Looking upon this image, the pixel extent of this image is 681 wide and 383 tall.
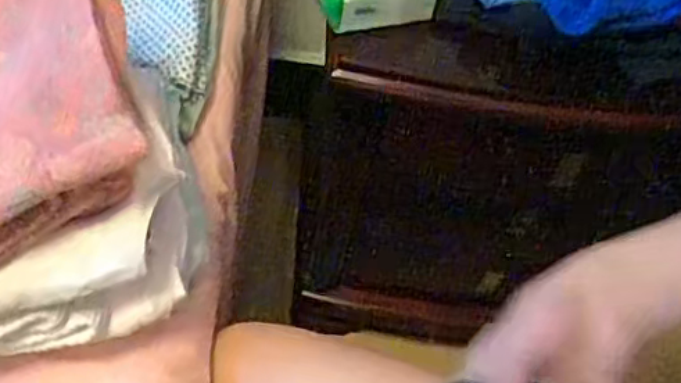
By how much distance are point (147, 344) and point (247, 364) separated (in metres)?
0.086

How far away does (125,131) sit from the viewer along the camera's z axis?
0.400 meters

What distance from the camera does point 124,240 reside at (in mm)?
441

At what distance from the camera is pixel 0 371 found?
1.617 feet

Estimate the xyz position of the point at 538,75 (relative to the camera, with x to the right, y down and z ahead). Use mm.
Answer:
(173, -102, 694)

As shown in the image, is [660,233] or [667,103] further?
[667,103]

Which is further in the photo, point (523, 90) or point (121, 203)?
point (523, 90)

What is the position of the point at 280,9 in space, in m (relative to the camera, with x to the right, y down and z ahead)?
(-0.090, -0.271, 1.139)

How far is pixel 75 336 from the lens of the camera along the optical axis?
0.463 m

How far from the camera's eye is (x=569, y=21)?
683mm

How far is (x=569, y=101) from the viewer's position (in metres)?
0.713

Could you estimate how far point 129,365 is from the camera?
1.697ft

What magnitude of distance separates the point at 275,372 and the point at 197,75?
0.807 ft

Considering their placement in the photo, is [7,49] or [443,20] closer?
[7,49]

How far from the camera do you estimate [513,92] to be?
701mm

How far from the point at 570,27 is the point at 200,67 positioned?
1.053ft

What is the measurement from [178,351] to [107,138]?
20.0cm

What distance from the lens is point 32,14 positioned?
0.434 metres

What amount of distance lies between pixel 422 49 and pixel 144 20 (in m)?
0.244

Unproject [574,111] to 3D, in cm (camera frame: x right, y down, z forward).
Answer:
(21.2, -7.3, 72.1)

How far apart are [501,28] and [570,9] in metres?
0.062
